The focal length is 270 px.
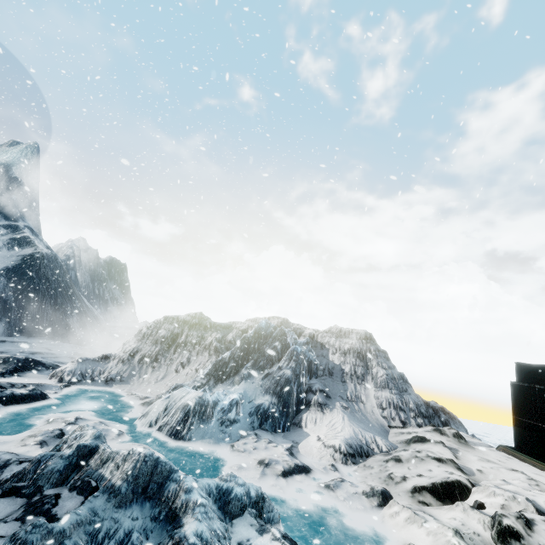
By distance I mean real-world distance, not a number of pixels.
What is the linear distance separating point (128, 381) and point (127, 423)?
5842 millimetres

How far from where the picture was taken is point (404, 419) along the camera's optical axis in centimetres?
1370

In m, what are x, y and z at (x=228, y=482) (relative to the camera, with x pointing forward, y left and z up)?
(6.08, 0.98, -4.68)

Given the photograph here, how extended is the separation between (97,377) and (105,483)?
41.5 feet

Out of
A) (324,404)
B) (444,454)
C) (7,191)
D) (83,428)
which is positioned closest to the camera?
(83,428)

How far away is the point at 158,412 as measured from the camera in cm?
1082

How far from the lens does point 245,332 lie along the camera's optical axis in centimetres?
2125

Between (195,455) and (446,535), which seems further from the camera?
(195,455)

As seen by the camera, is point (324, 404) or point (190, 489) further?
point (324, 404)

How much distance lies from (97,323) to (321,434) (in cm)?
3973

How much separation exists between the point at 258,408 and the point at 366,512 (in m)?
6.06

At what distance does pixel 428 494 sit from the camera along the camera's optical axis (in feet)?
24.8

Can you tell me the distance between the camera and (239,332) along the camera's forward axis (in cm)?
2105

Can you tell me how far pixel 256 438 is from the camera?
10.2m

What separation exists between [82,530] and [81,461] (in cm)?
164

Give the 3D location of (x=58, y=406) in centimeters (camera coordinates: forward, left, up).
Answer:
(1161, 912, -571)

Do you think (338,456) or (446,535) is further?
(338,456)

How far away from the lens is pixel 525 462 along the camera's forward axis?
1037 centimetres

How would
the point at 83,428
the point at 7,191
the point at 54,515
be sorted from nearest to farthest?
the point at 54,515, the point at 83,428, the point at 7,191

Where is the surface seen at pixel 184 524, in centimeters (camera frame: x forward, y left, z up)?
(483, 156, -448)

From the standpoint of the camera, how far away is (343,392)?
15.0 meters

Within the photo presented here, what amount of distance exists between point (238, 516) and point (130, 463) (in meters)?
2.46

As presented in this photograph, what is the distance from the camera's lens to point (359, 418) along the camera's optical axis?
43.6 ft
